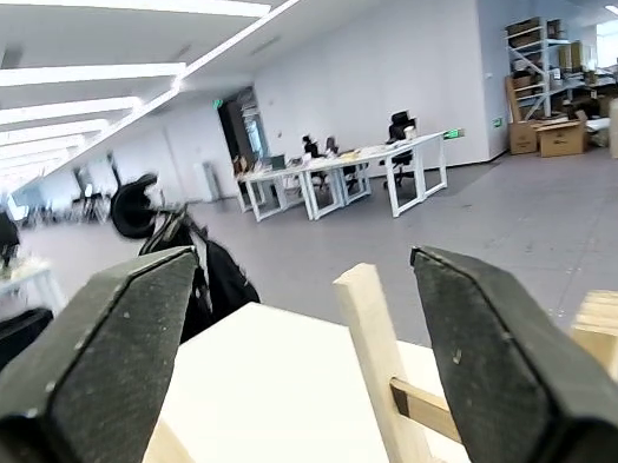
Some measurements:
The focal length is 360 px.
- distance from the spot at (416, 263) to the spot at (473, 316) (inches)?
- 1.2in.
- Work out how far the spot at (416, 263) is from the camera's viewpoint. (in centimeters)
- 9.8cm.
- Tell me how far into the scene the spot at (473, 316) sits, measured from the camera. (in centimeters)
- 6.8cm.
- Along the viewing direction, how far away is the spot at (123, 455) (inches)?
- 2.5in.
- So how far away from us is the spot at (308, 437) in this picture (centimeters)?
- 44.5cm.
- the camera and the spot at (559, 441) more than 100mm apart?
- No.
